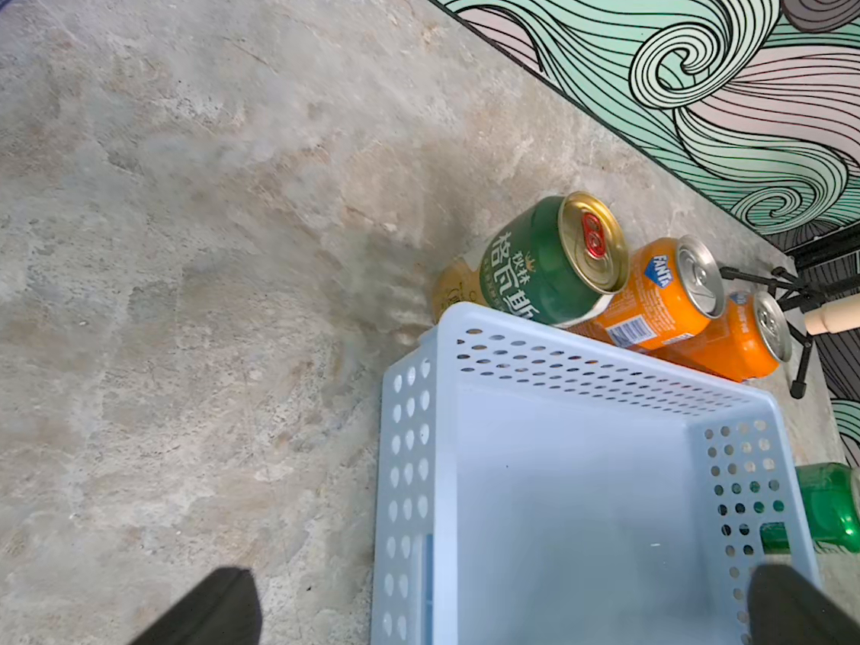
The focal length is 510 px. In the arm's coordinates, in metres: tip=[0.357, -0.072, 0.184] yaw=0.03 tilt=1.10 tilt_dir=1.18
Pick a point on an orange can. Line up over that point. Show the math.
Orange can: at (665, 306)
Going straight down, the gripper lands at: (240, 590)
Gap right in the picture ≈ 0.194 m
Gap up in the picture ≈ 0.147 m
Picture right, in the arm's axes = (cos(yaw), sin(yaw)) = (cos(0.03), sin(0.03)) = (1.000, 0.030)
Picture up, in the arm's axes = (-sin(yaw), cos(yaw)) = (-0.030, 1.000)
Move = gap right × picture right + gap up × picture up = 0.194 × (1.000, 0.030) + 0.147 × (-0.030, 1.000) = (0.190, 0.153) m
Target = tip + move = (0.357, -0.072) + (0.190, 0.153) = (0.547, 0.081) m
Distance to move = √(0.190² + 0.153²) = 0.244 m
Lined up already (within 0.02 m)? 0.244 ≥ 0.02, so no
